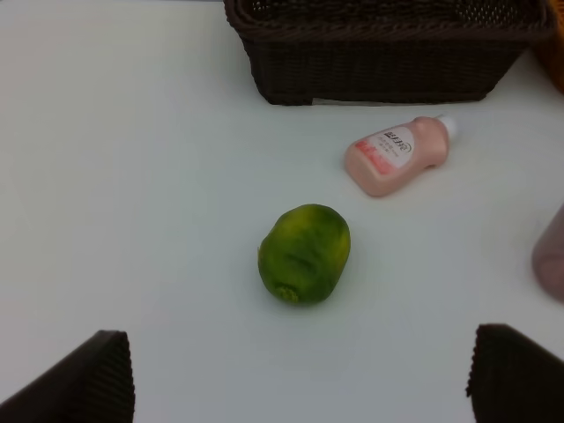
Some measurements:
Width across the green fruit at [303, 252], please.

~6 centimeters

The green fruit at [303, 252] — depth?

~36 centimeters

